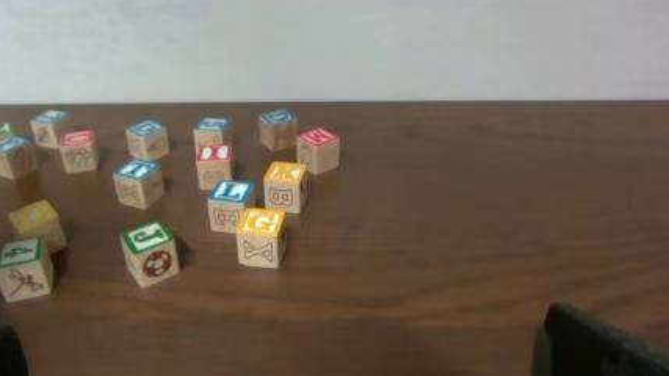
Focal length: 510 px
Input: Now determine: the spot at pixel 528,72 or the spot at pixel 101,265, which is farther from the camera?
Output: the spot at pixel 528,72
Input: Camera-wise, the spot at pixel 11,3 or the spot at pixel 359,216, which is closer?
Output: the spot at pixel 359,216
Input: Would the spot at pixel 246,60 be farther from the viewpoint than the spot at pixel 166,198? Reply YES or NO.
Output: YES
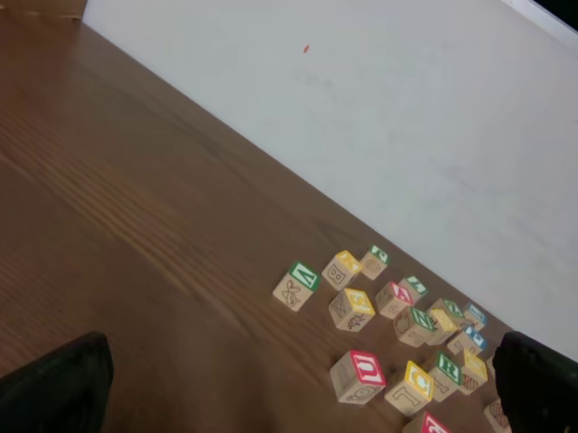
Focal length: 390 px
Input: Now determine: the spot at pixel 118,343 or the spot at pixel 320,34, which is farther from the camera?
Output: the spot at pixel 320,34
Input: Camera-wise, the spot at pixel 340,349 or the spot at pixel 212,153, which is closer?
Output: the spot at pixel 340,349
Input: Would the spot at pixel 199,167 be farther from the viewpoint than the spot at pixel 194,350? Reply YES or NO.
Output: YES
